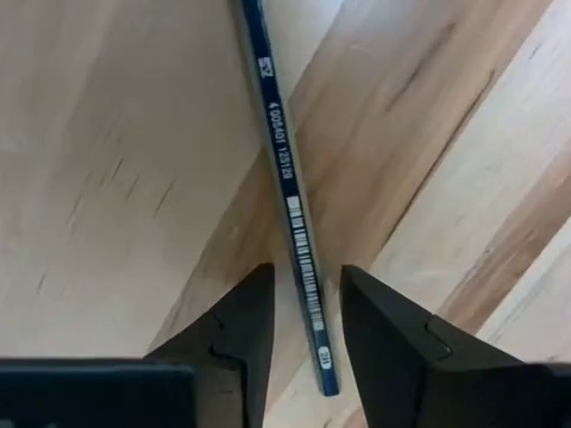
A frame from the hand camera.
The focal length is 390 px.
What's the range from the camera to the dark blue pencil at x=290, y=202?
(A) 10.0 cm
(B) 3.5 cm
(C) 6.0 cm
A
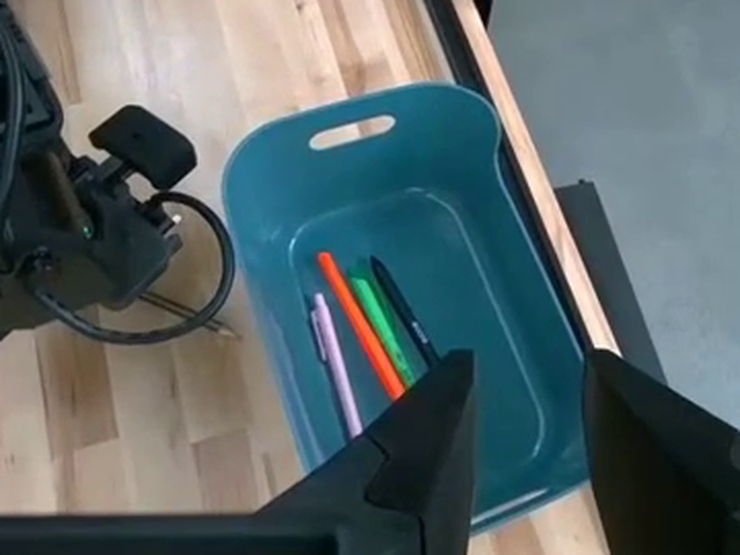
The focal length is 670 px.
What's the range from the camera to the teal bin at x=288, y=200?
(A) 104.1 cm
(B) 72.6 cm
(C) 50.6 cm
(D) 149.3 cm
C
